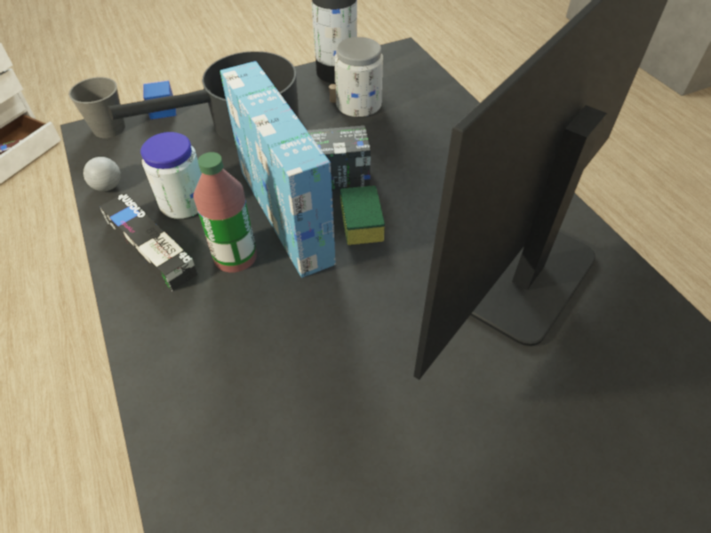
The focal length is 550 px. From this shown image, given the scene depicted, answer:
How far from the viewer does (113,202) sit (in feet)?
2.865

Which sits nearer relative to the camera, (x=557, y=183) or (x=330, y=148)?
(x=557, y=183)

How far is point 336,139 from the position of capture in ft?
2.966

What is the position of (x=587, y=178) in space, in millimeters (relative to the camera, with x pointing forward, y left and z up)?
(2043, -859, 325)

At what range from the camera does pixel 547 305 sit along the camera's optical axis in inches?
30.58

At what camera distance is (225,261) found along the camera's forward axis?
81.2 cm

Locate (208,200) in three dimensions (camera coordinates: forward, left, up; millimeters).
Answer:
(725, 194, 87)

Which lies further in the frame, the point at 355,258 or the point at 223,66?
the point at 223,66

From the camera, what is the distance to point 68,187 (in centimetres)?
202.9

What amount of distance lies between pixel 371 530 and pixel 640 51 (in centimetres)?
70.3

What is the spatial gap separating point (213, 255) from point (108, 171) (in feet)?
0.857

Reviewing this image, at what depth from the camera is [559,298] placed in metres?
0.783

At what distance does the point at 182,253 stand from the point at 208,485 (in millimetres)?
332

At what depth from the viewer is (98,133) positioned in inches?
40.61

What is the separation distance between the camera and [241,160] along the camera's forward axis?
934mm

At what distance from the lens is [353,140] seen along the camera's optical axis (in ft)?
2.960

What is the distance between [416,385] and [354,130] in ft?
1.452

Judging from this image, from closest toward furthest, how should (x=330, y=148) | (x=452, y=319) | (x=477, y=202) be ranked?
(x=477, y=202) → (x=452, y=319) → (x=330, y=148)

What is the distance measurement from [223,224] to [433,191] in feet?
1.223

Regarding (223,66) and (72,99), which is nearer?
(72,99)

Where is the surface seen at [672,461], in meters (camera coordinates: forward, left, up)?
(0.646, -0.371, -0.229)

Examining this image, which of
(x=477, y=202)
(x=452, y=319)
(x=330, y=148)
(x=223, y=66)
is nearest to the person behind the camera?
(x=477, y=202)

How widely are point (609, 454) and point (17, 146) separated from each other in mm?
2173
